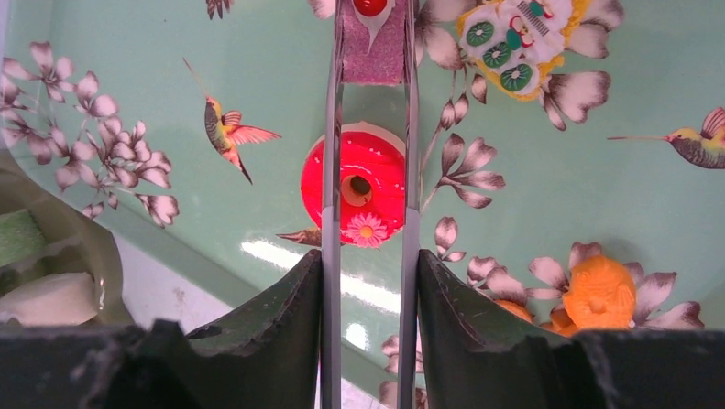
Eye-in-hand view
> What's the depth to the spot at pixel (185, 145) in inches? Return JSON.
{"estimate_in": 10}
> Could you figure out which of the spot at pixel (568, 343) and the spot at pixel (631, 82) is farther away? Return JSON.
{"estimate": "spot at pixel (631, 82)"}
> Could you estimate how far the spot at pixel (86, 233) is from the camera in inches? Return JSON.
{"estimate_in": 12}
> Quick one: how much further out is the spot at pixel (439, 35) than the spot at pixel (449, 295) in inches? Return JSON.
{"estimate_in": 4}
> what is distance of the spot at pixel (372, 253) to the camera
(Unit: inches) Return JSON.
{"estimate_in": 10}
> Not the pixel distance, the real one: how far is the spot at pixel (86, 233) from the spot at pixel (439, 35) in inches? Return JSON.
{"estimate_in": 11}
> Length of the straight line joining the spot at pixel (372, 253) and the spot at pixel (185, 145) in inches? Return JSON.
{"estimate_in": 6}
